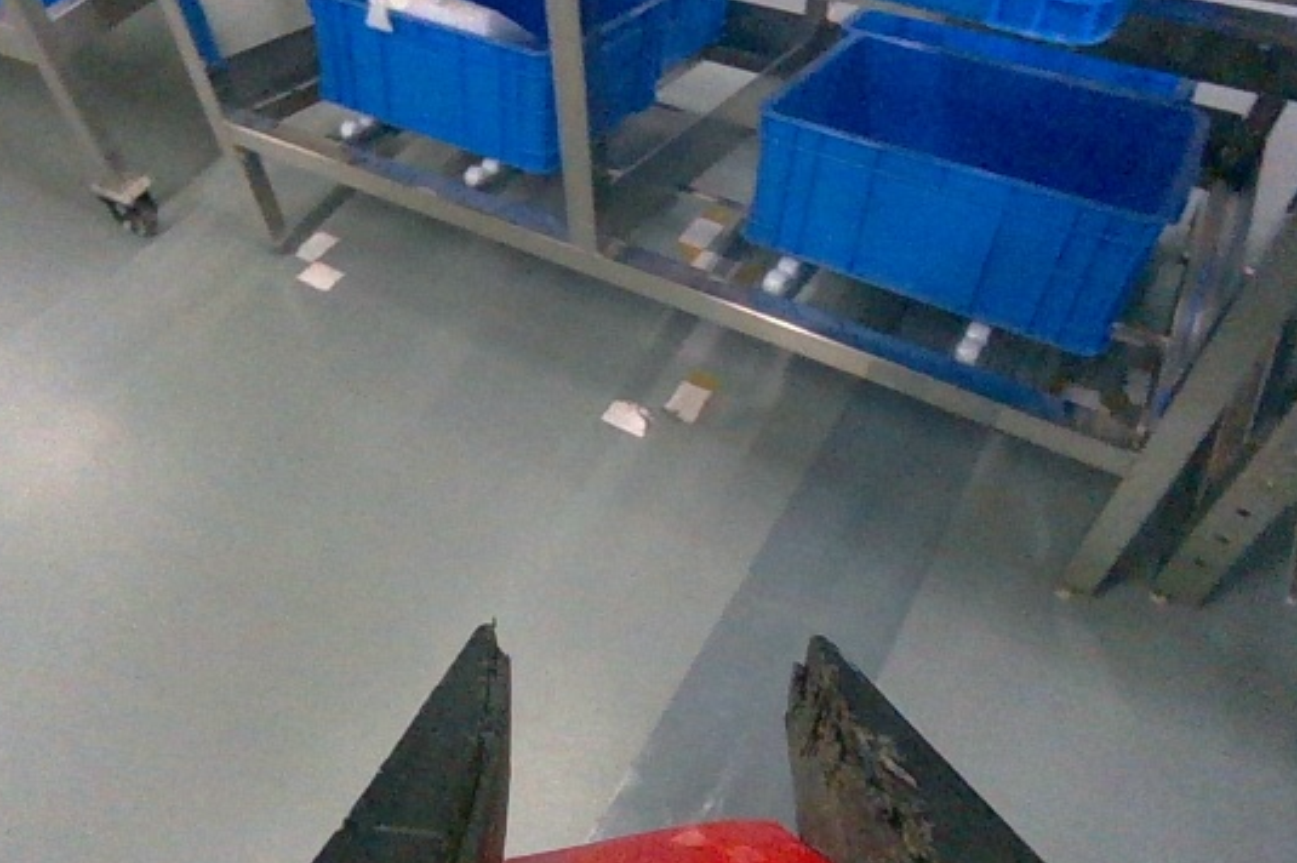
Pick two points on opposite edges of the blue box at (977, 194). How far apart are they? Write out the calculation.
Real span ≈ 40.7 cm
Edge pixels: (761, 146), (1156, 234)
Span in the image = √((1156 − 761)² + (234 − 146)²) = 405 px
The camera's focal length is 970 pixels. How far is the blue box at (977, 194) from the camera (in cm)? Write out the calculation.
Depth = focal length × real span ÷ span in the image = 970 × 40.7 ÷ 405 = 97.5 cm
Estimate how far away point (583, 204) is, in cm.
113.2
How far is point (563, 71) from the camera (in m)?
1.006
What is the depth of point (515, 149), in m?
1.293
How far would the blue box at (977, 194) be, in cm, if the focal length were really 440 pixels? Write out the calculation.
Depth = focal length × real span ÷ span in the image = 440 × 40.7 ÷ 405 = 44.2 cm
